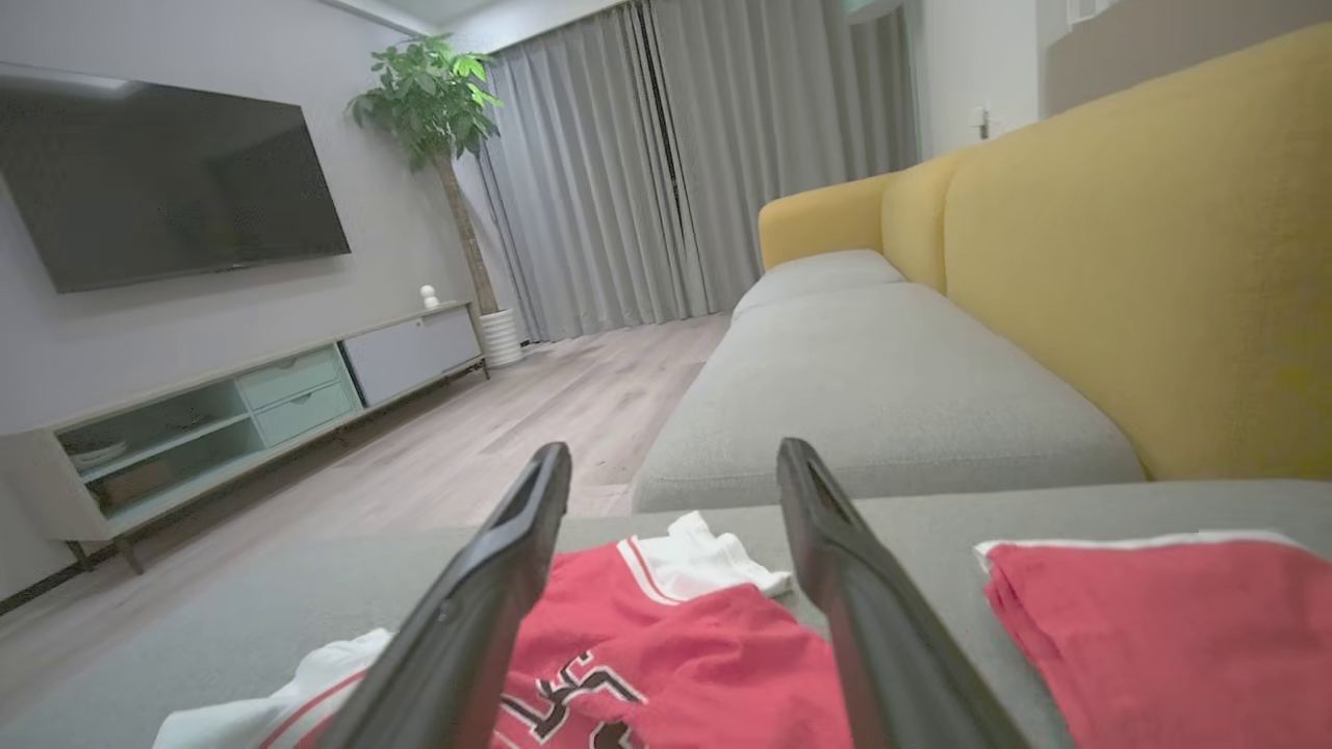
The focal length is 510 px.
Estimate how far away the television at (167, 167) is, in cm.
192.1
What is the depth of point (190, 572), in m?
1.441
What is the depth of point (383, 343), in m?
2.382
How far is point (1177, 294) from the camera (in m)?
0.469
